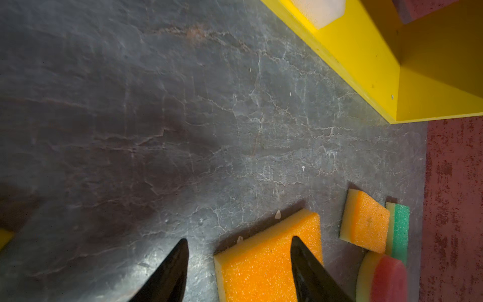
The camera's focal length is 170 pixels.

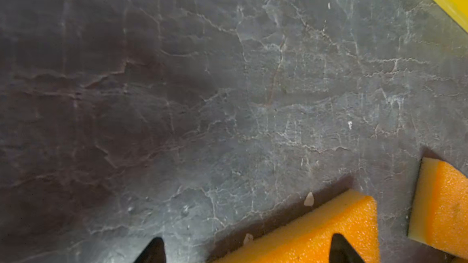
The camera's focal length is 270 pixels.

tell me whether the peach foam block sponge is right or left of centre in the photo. right
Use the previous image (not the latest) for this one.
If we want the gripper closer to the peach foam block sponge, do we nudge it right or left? right
